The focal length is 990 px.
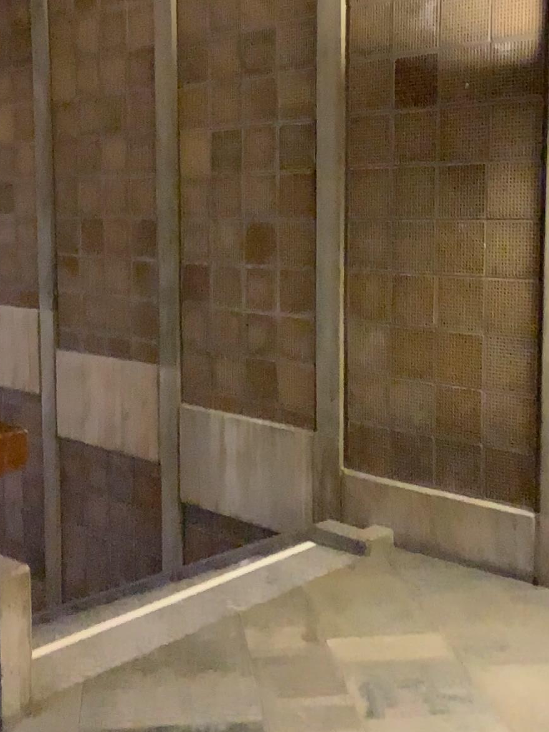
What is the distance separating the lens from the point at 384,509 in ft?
16.5

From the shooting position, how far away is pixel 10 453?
3175mm

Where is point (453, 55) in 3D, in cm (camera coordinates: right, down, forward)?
(81, -139, 442)

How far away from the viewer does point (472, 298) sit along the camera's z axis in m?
4.54

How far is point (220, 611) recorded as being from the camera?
4.15 meters

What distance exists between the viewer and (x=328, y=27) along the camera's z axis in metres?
4.79

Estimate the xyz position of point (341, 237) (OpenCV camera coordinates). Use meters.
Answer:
(0.34, -0.64, 4.97)

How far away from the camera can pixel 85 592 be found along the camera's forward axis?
16.4 ft

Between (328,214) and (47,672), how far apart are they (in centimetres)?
255

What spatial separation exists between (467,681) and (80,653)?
4.49 ft

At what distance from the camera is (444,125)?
4503 mm

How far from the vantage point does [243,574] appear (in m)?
4.52

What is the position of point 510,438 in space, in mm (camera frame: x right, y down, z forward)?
(1038, 317, 4513)

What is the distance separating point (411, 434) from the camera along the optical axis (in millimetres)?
4858
